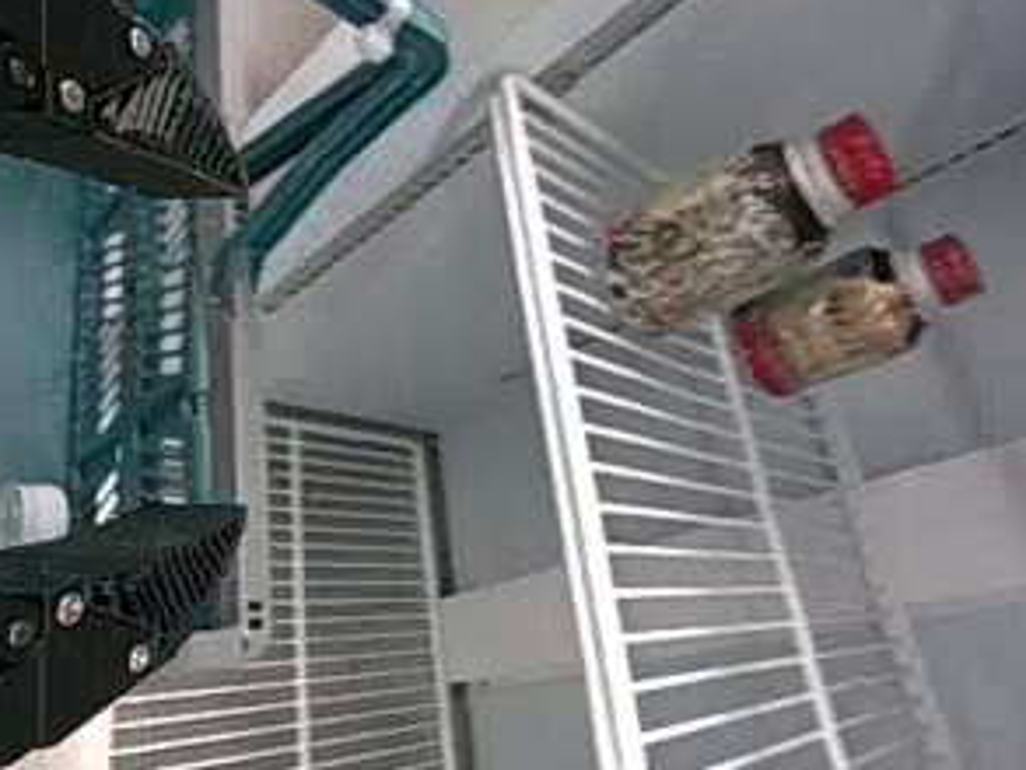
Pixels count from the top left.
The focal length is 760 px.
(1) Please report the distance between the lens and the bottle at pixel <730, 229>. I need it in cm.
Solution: 33.1 cm
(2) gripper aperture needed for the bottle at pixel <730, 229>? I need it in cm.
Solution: 5.7 cm
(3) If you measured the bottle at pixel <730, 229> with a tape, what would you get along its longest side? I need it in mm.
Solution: 129 mm
